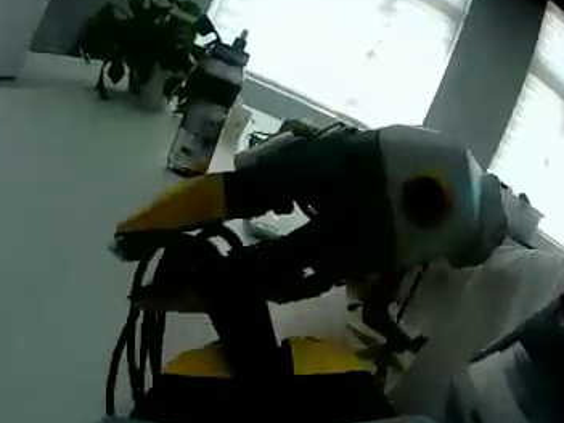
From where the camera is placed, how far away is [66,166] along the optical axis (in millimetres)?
367

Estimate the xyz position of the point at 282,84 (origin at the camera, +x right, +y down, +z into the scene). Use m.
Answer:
(0.005, -0.904, 2.304)

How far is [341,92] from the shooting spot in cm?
226.0

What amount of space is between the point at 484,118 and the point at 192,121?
7.809ft

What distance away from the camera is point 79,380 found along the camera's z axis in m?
0.160

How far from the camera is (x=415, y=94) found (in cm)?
218.0

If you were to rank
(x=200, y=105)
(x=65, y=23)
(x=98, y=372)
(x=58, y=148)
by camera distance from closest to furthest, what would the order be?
(x=98, y=372)
(x=58, y=148)
(x=200, y=105)
(x=65, y=23)

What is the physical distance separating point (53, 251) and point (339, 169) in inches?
9.56

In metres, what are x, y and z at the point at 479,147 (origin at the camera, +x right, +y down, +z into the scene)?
(1.479, -0.438, 2.183)

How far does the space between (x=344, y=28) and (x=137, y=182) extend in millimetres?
2202

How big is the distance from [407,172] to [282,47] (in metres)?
2.372

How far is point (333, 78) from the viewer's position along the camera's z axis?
7.343 ft

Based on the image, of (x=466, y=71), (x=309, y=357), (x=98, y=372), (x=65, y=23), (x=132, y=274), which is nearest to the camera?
(x=309, y=357)

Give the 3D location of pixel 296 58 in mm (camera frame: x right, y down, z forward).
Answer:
(111, -1079, 2234)

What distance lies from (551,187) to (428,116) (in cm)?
133.2

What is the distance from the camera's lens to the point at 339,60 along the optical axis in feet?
7.200

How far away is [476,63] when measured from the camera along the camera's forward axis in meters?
2.022

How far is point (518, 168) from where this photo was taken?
7.187ft

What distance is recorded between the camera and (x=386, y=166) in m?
0.151

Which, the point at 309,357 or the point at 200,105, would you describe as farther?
the point at 200,105

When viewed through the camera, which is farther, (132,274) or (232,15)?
(232,15)

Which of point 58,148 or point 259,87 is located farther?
point 259,87

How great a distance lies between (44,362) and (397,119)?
242.5 centimetres
